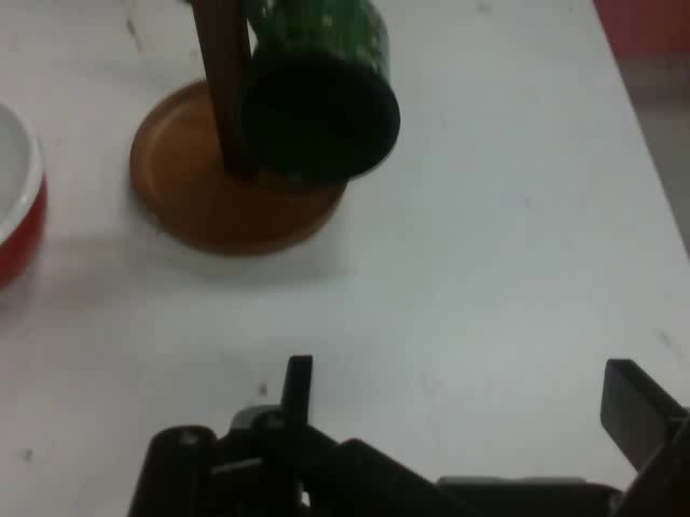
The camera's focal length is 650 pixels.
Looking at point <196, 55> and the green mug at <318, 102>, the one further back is point <196, 55>.
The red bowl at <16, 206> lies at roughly 15.2 inches from the camera.
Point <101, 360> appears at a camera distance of 15.3 inches.
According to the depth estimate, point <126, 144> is 18.4 inches from the camera.
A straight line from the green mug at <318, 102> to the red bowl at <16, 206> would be 7.4 inches long.
